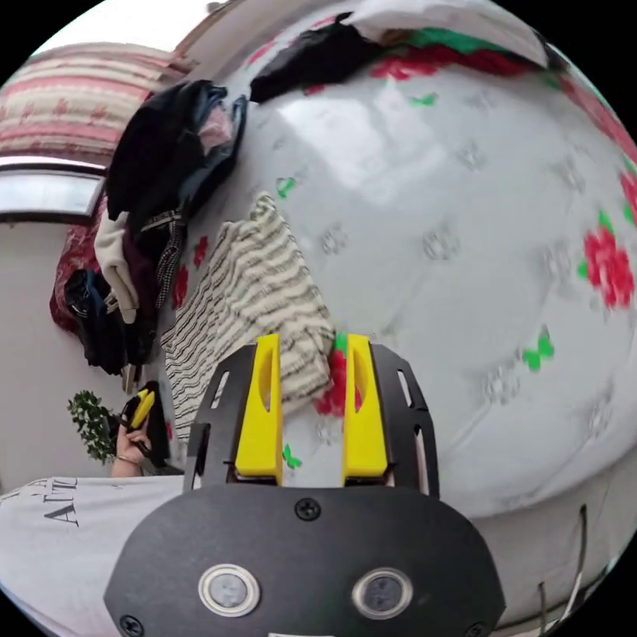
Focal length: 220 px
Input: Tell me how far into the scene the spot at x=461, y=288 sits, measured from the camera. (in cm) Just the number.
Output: 15.8
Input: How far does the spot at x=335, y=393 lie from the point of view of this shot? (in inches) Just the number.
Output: 8.6
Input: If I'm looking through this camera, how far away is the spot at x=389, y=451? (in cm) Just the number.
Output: 6.1
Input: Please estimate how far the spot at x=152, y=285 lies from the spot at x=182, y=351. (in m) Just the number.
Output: 0.234
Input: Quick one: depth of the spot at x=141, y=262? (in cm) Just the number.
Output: 45.1
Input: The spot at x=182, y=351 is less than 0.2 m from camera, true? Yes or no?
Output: no
